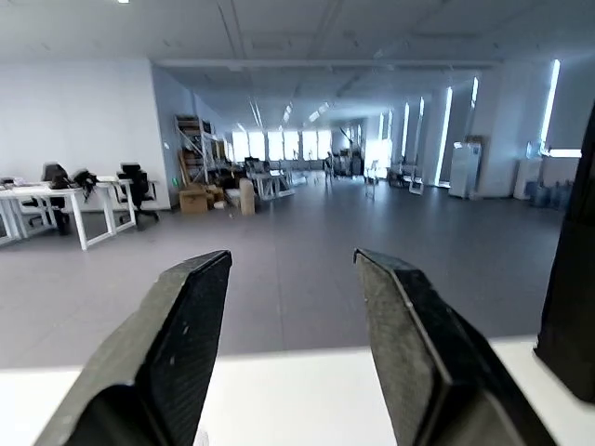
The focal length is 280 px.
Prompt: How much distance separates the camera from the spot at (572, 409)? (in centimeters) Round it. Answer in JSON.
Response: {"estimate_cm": 34}

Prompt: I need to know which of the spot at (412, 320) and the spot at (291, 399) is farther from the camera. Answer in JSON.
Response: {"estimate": "spot at (291, 399)"}

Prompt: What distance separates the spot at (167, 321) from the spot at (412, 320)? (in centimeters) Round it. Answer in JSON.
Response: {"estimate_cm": 5}

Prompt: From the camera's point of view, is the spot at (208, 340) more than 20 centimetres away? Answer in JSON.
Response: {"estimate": false}

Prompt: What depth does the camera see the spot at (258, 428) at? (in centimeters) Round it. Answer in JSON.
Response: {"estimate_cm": 33}

